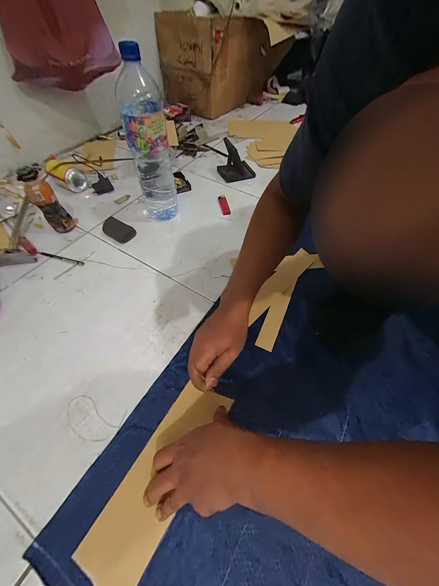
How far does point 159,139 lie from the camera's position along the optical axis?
0.43 meters

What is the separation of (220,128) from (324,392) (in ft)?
3.67

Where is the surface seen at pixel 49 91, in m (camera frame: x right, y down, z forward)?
(-0.539, -0.640, 0.670)

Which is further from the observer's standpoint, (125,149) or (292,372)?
(125,149)

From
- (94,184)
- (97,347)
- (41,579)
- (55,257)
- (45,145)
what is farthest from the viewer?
(45,145)

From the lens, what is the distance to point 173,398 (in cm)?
34.6

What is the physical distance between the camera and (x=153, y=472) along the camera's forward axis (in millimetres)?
262

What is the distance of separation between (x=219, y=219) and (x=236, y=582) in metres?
0.66

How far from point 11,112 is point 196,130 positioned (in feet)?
1.97

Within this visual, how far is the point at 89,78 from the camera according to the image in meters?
0.67

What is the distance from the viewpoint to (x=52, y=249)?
51.2 centimetres

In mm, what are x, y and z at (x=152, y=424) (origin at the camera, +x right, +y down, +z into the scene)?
(-103, 204, 326)

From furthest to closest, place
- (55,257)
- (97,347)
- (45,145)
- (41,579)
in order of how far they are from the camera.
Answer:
(45,145)
(55,257)
(97,347)
(41,579)

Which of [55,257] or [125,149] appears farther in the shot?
[125,149]

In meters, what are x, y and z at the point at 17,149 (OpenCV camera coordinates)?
(-0.664, -0.470, 0.692)

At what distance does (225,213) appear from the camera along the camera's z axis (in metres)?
0.61

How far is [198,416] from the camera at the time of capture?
33.2 cm

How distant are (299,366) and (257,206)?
294 mm

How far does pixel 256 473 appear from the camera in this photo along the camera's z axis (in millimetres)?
176

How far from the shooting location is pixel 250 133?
3.084ft

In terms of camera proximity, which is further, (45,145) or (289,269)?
(45,145)

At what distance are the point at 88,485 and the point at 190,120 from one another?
1272 millimetres

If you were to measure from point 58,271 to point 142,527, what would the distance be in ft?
1.59
